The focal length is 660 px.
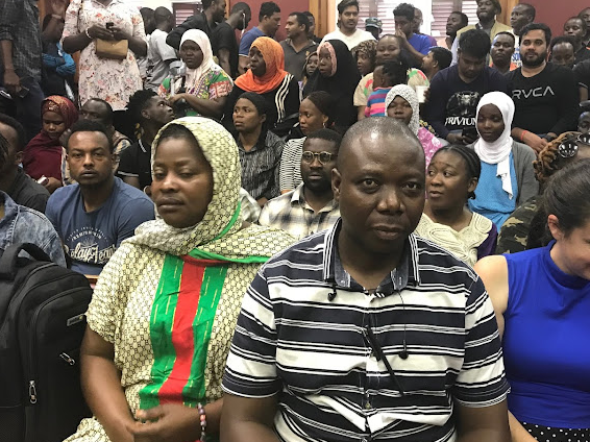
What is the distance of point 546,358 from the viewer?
1507 mm

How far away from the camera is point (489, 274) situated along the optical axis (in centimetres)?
159

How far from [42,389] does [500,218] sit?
8.19 feet

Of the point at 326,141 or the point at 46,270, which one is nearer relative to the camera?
the point at 46,270

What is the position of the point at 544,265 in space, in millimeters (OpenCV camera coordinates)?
(614, 109, 1595)

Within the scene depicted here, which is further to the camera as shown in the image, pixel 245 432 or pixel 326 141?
pixel 326 141

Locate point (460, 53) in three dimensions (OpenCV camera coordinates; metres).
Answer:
(1.11, -1.12, 4.36)

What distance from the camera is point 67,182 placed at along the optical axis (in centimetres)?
396

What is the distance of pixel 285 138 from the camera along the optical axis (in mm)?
4549

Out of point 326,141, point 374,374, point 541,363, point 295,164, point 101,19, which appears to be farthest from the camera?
point 101,19

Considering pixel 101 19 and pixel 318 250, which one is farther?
pixel 101 19

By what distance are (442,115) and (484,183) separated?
3.59 feet

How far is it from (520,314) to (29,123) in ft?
15.3

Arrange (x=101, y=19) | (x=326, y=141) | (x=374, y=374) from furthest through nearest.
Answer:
(x=101, y=19), (x=326, y=141), (x=374, y=374)

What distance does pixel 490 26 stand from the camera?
22.5 ft

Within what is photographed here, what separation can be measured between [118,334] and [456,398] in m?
0.86

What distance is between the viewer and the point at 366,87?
497 centimetres

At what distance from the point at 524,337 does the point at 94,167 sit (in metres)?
1.88

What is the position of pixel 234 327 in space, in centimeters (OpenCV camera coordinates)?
(-15, 27, 165)

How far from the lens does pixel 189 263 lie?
173 centimetres

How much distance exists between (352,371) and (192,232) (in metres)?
0.63

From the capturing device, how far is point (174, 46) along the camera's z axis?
6.24 meters

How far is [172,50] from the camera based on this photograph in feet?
21.1
